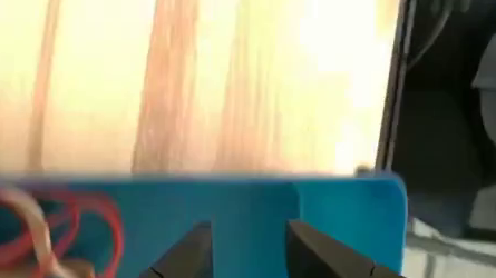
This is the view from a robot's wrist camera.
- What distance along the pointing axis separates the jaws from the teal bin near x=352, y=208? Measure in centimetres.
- ~7.9 centimetres.
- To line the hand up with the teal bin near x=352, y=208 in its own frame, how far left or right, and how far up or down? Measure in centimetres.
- Right: 6.5 centimetres, down: 3.1 centimetres.
